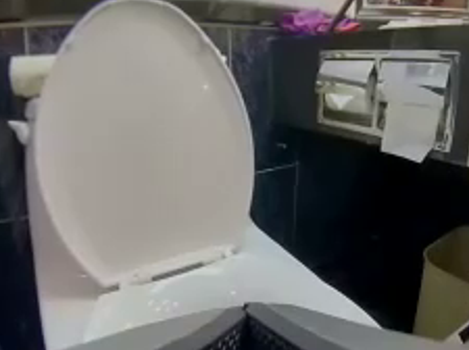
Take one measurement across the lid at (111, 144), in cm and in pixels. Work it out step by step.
Actual size ≈ 34.4 cm
Edge pixels: (35, 167), (242, 107)
Size in pixels = √((242 - 35)² + (167 - 107)²) = 216 px
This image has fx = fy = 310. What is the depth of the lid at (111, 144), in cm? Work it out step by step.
Distance = focal length · actual size / size in pixels = 310 · 34.4 / 216 = 49.4 cm
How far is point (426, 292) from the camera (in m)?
0.63
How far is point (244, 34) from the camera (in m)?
0.78
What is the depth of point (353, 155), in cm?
109.1
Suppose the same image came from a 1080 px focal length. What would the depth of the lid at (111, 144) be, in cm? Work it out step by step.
Distance = focal length · actual size / size in pixels = 1080 · 34.4 / 216 = 172.0 cm
